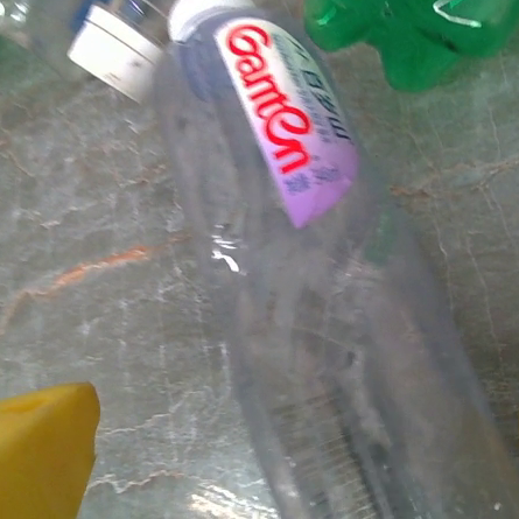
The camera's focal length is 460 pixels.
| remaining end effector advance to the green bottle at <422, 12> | 2 inches |
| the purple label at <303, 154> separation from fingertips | 2 inches |
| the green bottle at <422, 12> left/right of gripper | right |
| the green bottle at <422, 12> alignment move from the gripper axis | 1 inch to the right / 3 inches up |
